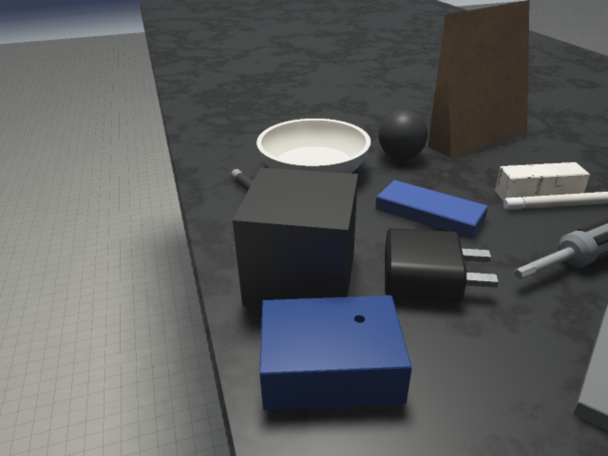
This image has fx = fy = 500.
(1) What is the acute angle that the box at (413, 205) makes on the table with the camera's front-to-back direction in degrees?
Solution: 56 deg.
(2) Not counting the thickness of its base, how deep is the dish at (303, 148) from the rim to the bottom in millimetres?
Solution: 20 millimeters.
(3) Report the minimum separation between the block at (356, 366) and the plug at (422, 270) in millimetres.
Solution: 20 millimeters.
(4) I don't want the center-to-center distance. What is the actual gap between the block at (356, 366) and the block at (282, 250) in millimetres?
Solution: 10 millimeters.
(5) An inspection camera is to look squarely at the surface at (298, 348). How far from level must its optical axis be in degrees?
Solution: 90 deg.
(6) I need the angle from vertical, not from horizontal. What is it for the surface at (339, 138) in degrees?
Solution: 31 deg.
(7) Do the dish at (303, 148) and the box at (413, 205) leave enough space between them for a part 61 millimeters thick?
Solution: Nope.
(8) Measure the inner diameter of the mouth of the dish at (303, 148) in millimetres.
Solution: 81 millimeters.
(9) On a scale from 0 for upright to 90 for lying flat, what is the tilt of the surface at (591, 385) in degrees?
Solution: 90 deg.
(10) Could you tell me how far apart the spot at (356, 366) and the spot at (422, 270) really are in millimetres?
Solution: 76 millimeters.
